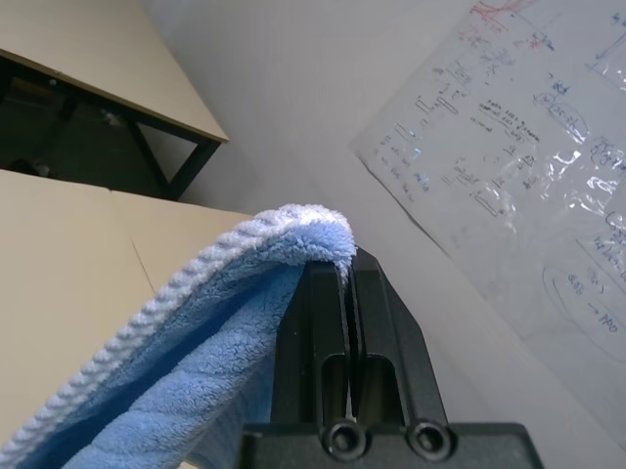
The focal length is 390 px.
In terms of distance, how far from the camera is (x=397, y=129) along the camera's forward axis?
1.326 metres

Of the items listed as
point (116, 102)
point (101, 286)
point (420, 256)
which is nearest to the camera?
point (101, 286)

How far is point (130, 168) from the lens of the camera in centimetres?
195.1

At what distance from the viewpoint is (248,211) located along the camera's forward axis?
166.5 cm

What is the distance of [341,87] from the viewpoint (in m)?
1.460

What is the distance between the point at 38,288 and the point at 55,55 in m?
0.513

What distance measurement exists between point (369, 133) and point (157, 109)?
72.7 cm

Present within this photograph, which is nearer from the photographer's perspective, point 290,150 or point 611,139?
point 611,139

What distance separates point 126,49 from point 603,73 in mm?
1301

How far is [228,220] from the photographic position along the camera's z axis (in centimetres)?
99.3

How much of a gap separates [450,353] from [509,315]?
21.1cm

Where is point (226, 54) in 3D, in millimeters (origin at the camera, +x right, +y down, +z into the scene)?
(-381, -846, 1799)

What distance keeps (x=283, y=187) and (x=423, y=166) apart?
57.3 centimetres

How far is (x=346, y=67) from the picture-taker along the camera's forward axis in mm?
1452

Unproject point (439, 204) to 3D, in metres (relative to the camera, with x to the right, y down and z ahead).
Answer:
(0.422, -0.095, 1.229)

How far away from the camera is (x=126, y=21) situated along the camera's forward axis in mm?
1186

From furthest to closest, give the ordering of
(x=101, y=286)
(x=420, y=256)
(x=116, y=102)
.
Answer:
(x=420, y=256) > (x=116, y=102) > (x=101, y=286)

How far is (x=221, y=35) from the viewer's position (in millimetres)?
1823

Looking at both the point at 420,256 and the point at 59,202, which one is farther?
the point at 420,256

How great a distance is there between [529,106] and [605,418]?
863mm

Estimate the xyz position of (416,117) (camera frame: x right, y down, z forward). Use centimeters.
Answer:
(36.6, -39.3, 129.5)

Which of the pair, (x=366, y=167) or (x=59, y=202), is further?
(x=366, y=167)

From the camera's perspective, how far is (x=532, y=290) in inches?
42.32
